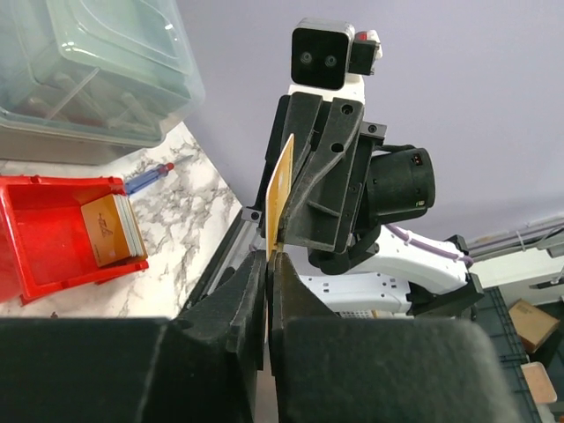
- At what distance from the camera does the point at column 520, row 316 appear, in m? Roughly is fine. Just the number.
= 2.63
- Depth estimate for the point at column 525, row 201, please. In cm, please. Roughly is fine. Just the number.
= 69
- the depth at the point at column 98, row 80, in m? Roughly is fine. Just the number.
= 0.32
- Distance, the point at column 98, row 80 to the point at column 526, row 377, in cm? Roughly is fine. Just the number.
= 266
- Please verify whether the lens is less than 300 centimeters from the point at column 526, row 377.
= yes
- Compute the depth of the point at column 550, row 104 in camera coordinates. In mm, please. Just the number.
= 584
